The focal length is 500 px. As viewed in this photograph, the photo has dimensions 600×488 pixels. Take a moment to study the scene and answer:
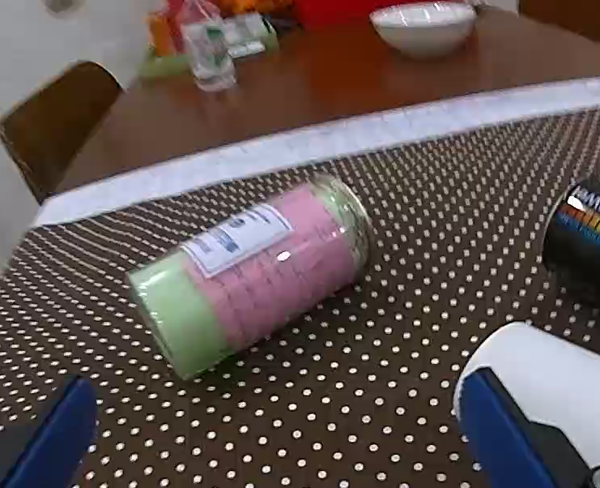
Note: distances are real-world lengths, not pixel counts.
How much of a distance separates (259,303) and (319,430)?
0.07 metres

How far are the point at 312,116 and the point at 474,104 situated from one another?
0.623ft

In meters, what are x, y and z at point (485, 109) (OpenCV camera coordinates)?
(0.205, -0.146, 0.510)

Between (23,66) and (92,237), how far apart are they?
3.358ft

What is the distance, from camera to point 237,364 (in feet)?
0.93

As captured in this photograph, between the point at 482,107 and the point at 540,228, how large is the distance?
0.780 ft

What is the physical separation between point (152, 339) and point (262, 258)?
10.5 centimetres

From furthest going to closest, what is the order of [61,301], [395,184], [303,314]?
[395,184]
[61,301]
[303,314]

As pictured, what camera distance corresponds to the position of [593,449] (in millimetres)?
135

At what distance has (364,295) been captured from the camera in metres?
0.31

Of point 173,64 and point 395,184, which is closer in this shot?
point 395,184

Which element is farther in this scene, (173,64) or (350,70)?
(173,64)

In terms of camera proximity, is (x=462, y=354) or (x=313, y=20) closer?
(x=462, y=354)

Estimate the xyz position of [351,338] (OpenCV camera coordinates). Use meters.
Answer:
(0.029, 0.054, 0.281)

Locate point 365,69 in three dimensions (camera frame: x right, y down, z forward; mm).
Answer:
(99, -257, 703)

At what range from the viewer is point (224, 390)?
0.873 feet

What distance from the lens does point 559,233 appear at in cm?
25.0

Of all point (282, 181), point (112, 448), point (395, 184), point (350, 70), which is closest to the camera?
point (112, 448)

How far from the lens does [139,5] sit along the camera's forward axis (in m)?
1.12

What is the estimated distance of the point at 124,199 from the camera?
0.49 meters

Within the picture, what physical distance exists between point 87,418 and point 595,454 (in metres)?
0.15

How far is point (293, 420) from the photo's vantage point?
24.1cm

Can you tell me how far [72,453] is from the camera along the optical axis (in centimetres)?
9.5
